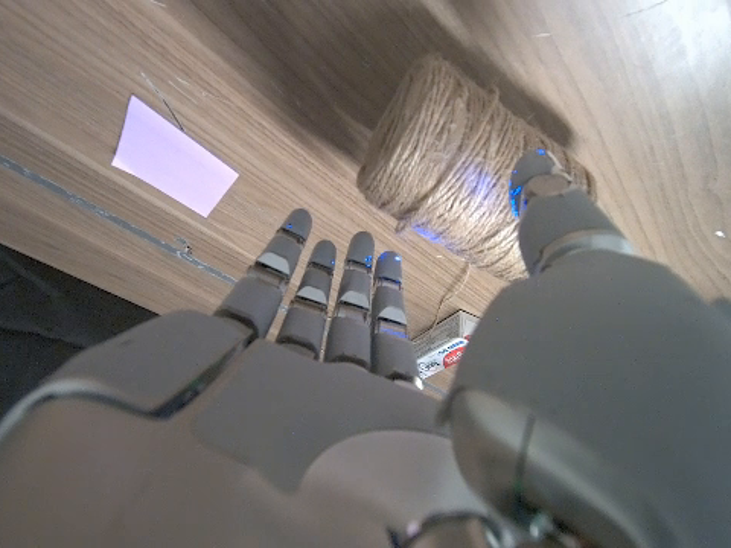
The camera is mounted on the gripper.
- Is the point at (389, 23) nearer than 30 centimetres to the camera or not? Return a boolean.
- true
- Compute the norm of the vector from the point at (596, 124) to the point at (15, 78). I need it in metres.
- 0.372 metres
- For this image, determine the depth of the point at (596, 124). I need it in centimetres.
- 17.4 centimetres
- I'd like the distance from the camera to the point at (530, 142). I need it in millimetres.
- 150 millimetres
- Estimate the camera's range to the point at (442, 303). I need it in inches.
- 13.7 inches
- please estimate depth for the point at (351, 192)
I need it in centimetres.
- 25.5 centimetres
